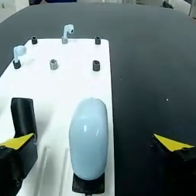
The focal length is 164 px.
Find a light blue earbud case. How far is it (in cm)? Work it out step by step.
Position in the image: (88, 138)
Opposite edges: (69, 139), (108, 139)
Apparent span = 108 - 69 = 39 px
True span ≈ 2.3 cm
Distance = focal length × true span / apparent span = 164 × 2.3 / 39 = 9.7 cm
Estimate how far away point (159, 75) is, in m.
0.235
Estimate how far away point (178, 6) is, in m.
2.314
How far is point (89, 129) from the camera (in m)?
0.090
